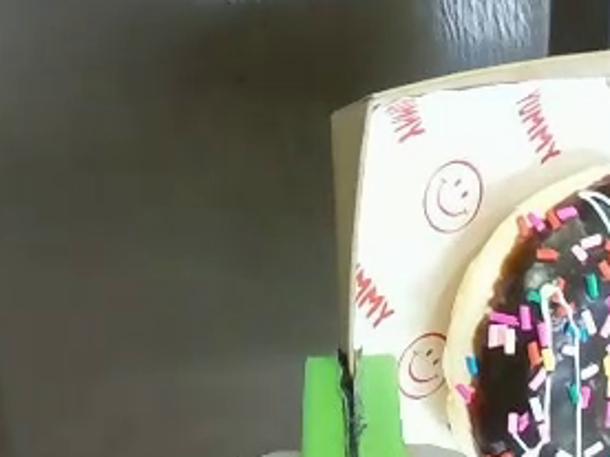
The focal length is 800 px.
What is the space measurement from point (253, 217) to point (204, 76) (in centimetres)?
6.1

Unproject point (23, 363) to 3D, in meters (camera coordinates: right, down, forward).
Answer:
(-0.123, 0.060, 0.334)

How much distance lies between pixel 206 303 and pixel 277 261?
0.035 m

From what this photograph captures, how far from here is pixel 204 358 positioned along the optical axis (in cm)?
34.5

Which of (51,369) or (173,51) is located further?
(51,369)

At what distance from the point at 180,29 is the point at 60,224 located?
3.64 inches

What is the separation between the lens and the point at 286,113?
0.316 meters

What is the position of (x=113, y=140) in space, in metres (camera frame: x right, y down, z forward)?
(-0.076, -0.034, 0.309)

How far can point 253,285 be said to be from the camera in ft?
1.107

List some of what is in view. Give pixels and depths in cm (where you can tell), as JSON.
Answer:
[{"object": "sprinkled chocolate donut", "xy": [555, 336]}, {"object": "brown cardboard box", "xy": [564, 78]}, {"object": "dark tray", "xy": [120, 47], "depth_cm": 29.8}]

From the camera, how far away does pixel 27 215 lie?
31.4 cm

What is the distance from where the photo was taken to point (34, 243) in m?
0.318

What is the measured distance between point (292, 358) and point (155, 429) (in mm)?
71

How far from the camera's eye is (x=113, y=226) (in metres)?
0.321

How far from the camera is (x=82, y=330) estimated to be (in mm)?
333

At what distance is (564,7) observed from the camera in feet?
1.029
